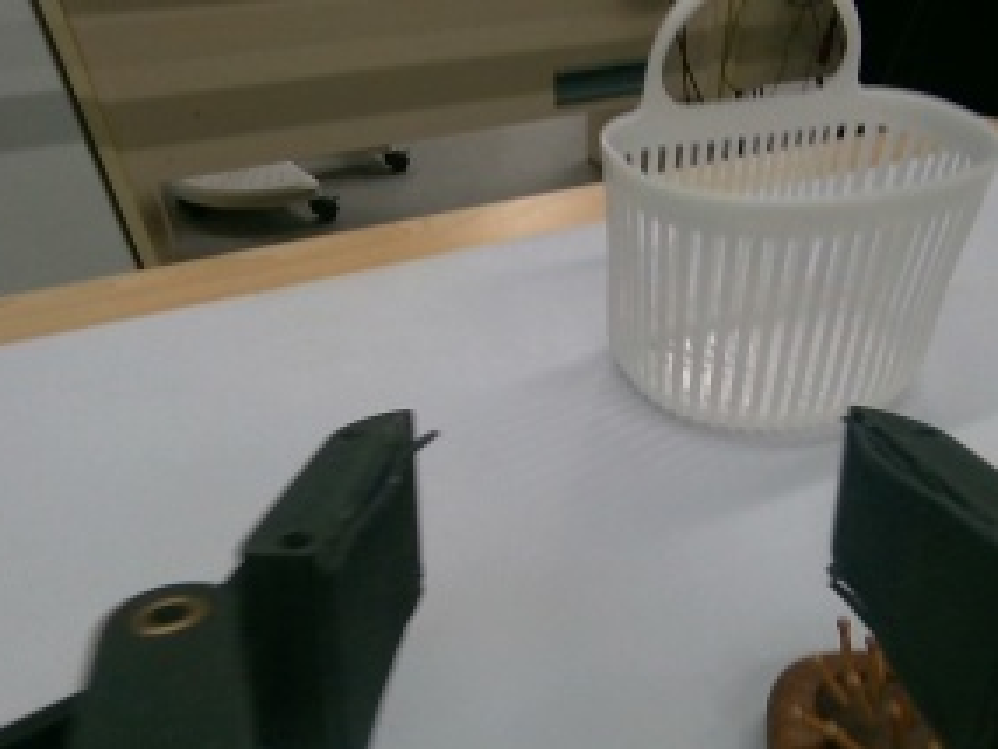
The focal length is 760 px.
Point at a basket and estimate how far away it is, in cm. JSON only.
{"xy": [793, 201], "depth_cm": 21.7}
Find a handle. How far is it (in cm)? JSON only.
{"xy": [845, 78], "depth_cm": 29.5}
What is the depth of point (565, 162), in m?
2.111
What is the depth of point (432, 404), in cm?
30.0
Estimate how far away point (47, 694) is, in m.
0.202
